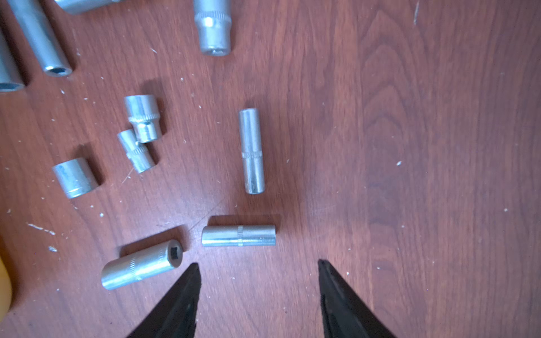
The slim steel socket at x=156, y=259: how wide? Tell me briefly. -> Around 1.6 centimetres, I'd say.
Distance from the thicker socket at x=74, y=174 to the slim steel socket at x=156, y=259? Tell me briefly. -> Best guess: 6.5 centimetres.
